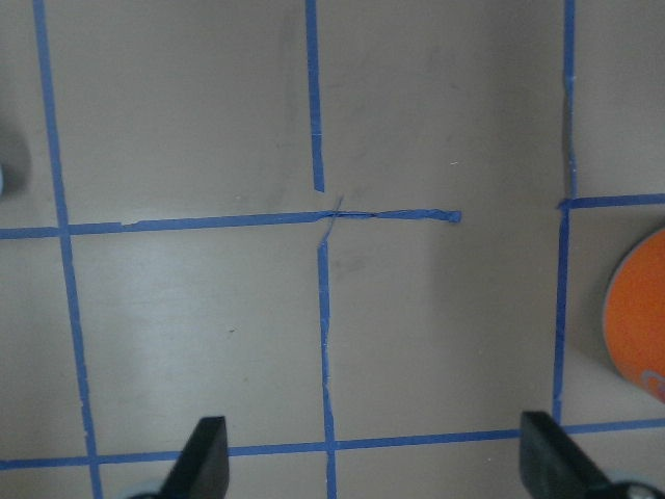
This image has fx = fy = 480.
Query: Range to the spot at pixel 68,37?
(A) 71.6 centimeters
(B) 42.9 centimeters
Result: (B) 42.9 centimeters
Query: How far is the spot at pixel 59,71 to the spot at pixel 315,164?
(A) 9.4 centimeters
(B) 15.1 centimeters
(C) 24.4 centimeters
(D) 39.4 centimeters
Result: (C) 24.4 centimeters
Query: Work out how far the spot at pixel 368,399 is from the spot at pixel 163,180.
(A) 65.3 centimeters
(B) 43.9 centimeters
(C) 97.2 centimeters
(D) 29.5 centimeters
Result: (D) 29.5 centimeters
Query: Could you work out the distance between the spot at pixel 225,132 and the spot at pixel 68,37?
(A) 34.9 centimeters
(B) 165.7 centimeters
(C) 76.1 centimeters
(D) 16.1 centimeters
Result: (D) 16.1 centimeters
